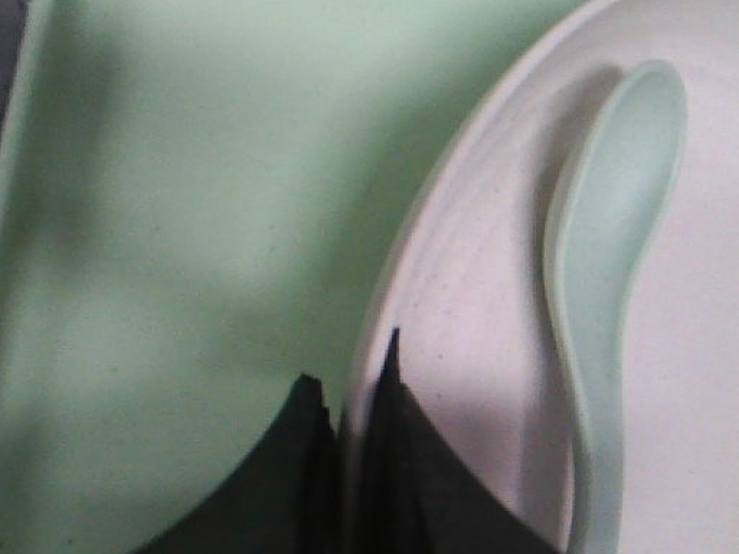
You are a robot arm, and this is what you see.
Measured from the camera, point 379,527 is 9.6 centimetres away.
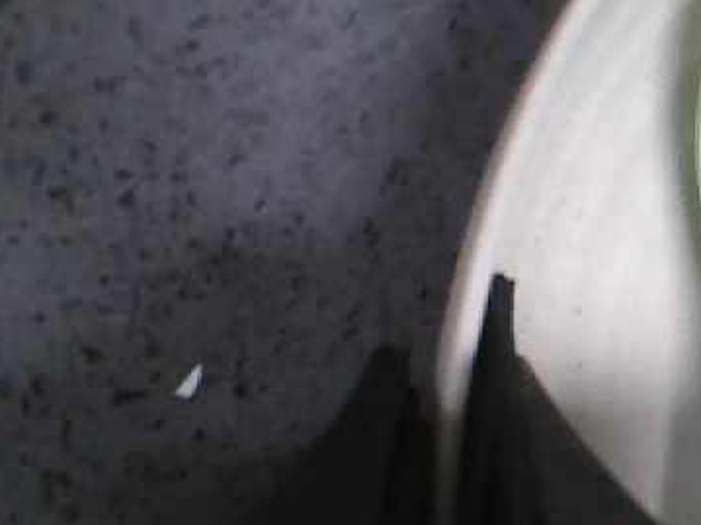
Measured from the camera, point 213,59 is 14.5 centimetres away.
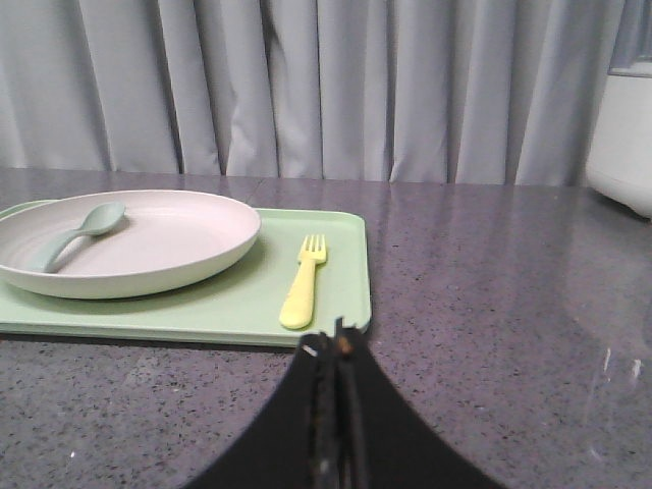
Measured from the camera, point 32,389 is 27.5 centimetres away.
